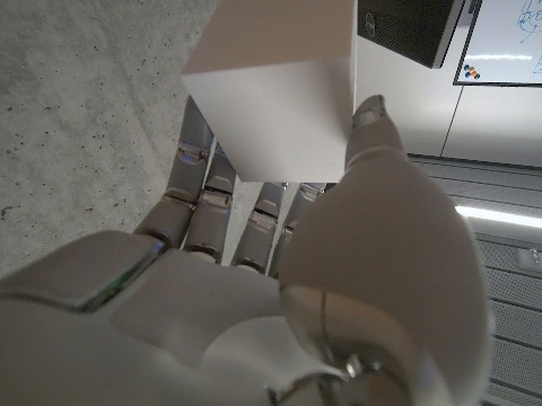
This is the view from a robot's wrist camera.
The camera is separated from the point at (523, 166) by 185.7 cm.
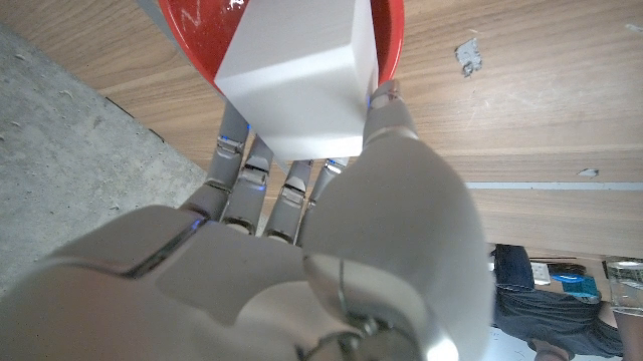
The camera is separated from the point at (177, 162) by 44.3 cm.
